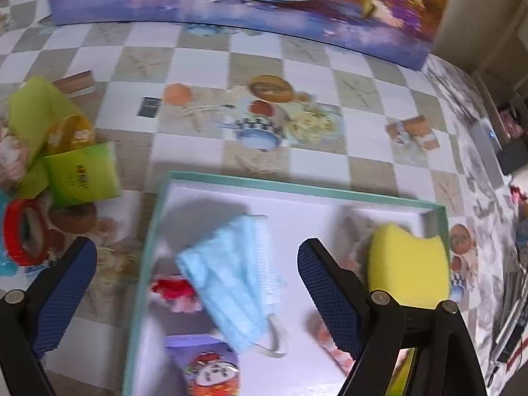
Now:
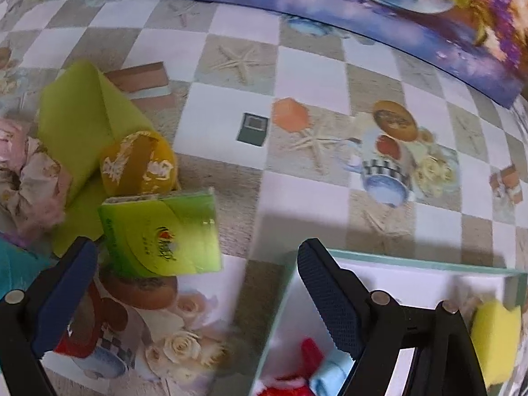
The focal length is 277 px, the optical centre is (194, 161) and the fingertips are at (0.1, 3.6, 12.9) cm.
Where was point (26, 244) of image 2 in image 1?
[0, 194]
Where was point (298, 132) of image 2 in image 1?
[182, 105]
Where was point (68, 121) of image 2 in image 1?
[28, 116]
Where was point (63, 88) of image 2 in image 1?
[24, 95]
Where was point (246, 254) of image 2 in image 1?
[142, 189]
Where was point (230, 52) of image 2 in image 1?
[138, 58]
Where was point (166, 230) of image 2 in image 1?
[82, 167]
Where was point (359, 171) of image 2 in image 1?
[232, 127]
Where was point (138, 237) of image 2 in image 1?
[65, 174]
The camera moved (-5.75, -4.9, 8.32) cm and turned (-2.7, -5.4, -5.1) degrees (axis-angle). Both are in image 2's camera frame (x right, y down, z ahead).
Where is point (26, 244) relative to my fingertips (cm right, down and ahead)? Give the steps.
Same point in image 1: (0, 194)
Lens distortion: too large to triangulate
Depth by eye ≈ 15.2 cm
Right of the camera ≈ -11.1 cm
Down from the camera ≈ 5.5 cm
From the fingertips = (right, down, depth) - fingertips = (-11.1, 5.5, 15.2) - (0.1, 3.6, 12.9) = (-11.2, 1.9, 2.3) cm
Would closing now pinch that exact spot? no
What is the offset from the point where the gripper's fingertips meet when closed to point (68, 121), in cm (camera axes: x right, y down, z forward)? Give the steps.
Same point in image 1: (28, 116)
Lens distortion: too large to triangulate
Depth by eye ≈ 20.1 cm
Right of the camera ≈ -9.9 cm
Down from the camera ≈ -3.2 cm
From the fingertips = (right, down, depth) - fingertips = (-9.9, -3.2, 20.1) - (0.1, 3.6, 12.9) = (-10.0, -6.8, 7.2) cm
Would closing now pinch that exact spot? no
